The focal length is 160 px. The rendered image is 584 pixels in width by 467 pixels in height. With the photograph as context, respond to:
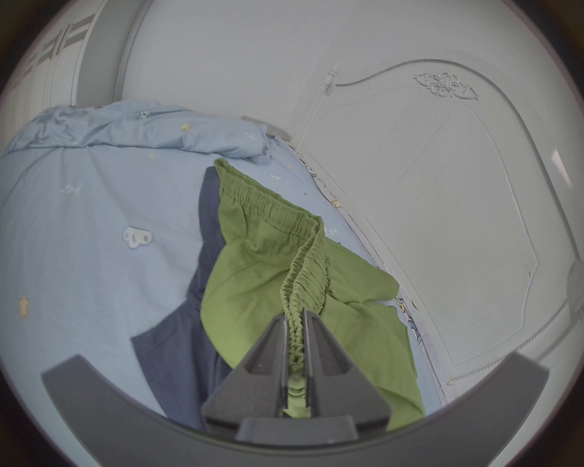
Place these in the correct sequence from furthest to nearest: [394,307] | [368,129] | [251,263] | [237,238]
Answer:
1. [368,129]
2. [394,307]
3. [237,238]
4. [251,263]

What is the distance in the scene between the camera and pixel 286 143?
2.858ft

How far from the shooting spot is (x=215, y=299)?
0.139m

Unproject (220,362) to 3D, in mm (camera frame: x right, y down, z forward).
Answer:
(-74, 132, 126)

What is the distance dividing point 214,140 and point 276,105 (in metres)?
1.119

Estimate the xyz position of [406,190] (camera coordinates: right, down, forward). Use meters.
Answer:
(0.320, -0.121, 0.371)

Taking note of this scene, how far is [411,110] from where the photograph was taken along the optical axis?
1.062 ft

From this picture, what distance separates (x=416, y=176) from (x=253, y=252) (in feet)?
1.483

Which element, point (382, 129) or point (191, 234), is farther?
point (382, 129)

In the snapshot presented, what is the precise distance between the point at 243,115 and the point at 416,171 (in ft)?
4.507

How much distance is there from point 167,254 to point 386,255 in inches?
20.16

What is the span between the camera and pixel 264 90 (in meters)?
1.021

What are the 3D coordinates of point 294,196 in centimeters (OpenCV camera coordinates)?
(0.9, -11.1, 46.5)

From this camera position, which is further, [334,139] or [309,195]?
[334,139]

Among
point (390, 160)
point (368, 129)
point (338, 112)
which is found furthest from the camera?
point (338, 112)

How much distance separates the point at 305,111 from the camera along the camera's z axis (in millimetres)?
983

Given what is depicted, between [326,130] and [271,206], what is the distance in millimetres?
716

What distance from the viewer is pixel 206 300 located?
14.1 cm

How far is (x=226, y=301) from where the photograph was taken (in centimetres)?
13.7

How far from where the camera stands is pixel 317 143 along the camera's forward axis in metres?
0.744

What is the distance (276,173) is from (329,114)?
0.482 metres

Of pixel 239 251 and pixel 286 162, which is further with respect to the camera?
pixel 286 162

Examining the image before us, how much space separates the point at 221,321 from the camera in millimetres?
127
